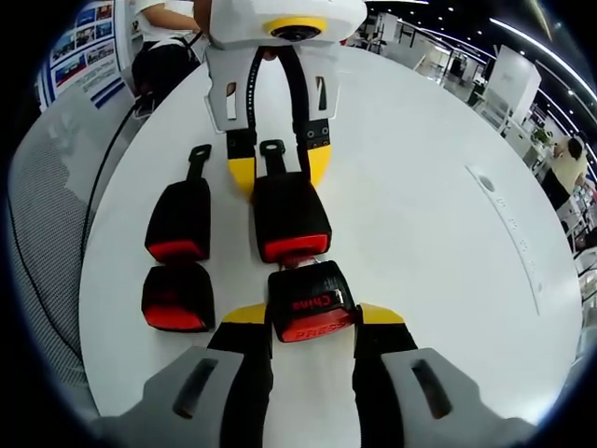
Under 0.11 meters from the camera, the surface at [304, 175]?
no
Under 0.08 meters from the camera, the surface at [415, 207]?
no
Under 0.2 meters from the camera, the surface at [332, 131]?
no
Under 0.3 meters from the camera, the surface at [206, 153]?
yes
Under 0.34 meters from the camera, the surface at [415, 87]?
no
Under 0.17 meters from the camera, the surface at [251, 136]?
yes
